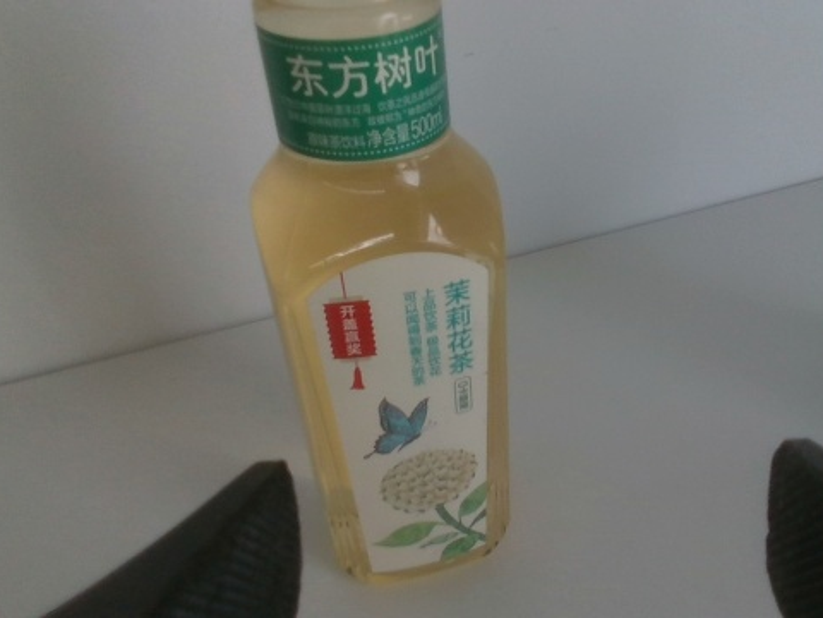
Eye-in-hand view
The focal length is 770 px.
Operator: Say how the jaws should travel, in their own frame, to arrive at the bottle @ (378, 206). Tell me briefly.
Robot: 3.4 centimetres to the left, 2.8 centimetres up and 7.0 centimetres forward.
